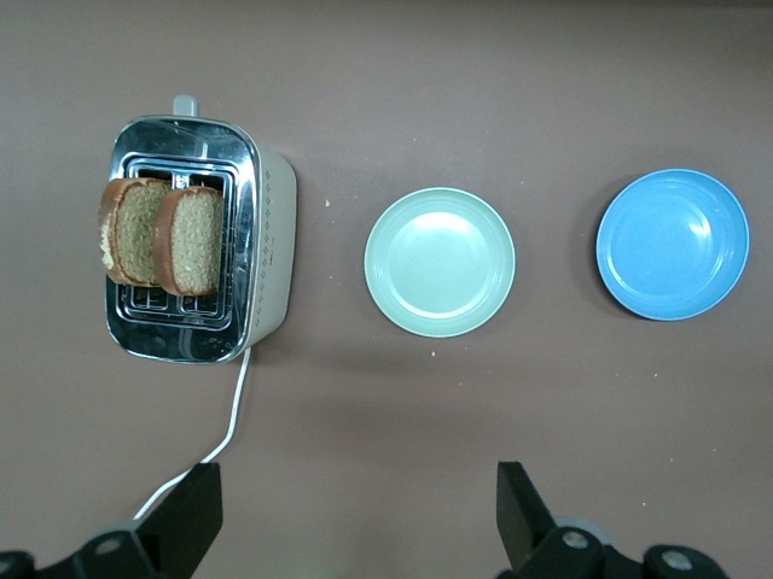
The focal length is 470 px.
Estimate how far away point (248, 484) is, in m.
0.694
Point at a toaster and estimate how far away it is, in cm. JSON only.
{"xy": [272, 247], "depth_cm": 53.0}
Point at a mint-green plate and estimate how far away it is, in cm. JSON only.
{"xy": [439, 259], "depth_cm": 64.0}
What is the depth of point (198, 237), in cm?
46.1
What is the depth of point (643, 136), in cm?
62.0
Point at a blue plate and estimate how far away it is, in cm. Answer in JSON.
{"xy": [670, 243], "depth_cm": 62.3}
